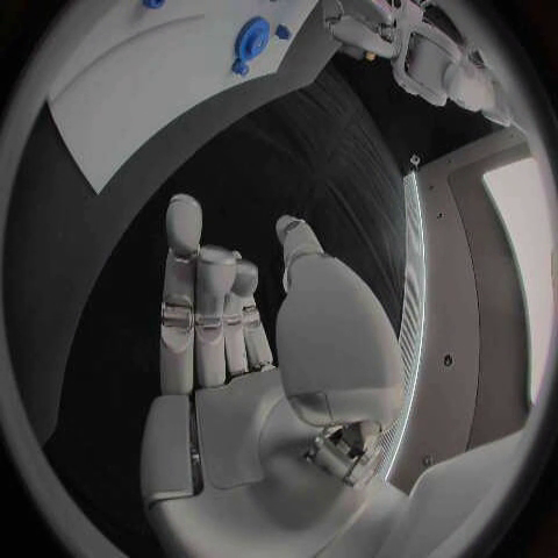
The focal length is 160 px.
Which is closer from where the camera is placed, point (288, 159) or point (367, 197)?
point (288, 159)

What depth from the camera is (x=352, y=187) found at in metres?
0.987

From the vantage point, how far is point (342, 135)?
41.93 inches

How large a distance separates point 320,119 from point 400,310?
1478mm

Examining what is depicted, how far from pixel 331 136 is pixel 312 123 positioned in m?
0.206

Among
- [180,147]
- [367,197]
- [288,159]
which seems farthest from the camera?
[367,197]

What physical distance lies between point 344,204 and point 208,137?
34.31 inches

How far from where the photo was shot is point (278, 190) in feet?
2.110

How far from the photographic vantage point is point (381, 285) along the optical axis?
101.6cm

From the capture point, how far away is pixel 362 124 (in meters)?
1.409

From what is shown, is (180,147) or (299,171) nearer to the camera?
(180,147)

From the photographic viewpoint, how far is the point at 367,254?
968 mm

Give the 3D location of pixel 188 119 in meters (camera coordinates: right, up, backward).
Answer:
(-0.134, 0.199, -0.172)

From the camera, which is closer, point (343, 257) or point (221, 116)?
point (221, 116)

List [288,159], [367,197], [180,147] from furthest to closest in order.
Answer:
[367,197] → [288,159] → [180,147]

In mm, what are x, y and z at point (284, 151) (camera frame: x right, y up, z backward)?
(46, 516, -695)

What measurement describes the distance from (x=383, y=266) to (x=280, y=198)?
0.954 metres

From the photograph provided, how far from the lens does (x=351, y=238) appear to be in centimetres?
88.5

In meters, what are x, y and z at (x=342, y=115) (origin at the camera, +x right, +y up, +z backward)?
(0.674, 1.312, -1.158)

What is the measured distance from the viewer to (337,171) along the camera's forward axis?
0.918 metres

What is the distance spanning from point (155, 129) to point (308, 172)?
0.787m

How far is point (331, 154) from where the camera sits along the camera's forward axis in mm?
920

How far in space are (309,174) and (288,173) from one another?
6.03 inches
